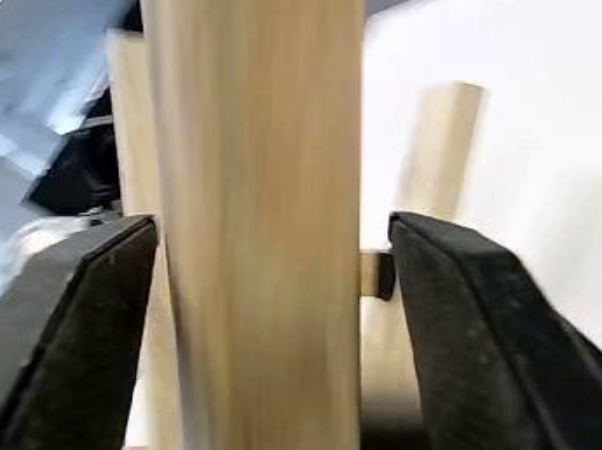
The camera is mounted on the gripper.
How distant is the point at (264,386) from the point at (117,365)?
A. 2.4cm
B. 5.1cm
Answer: A.
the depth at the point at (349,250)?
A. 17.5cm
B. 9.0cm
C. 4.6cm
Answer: B.
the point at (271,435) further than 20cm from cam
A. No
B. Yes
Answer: A.
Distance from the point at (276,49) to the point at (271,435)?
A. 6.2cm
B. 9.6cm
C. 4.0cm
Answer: A.
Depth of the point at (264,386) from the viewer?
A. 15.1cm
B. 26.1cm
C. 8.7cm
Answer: C.
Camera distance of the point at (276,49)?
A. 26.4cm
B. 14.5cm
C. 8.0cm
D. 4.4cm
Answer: C.
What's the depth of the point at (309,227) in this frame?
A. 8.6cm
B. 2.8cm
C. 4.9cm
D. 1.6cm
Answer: A.
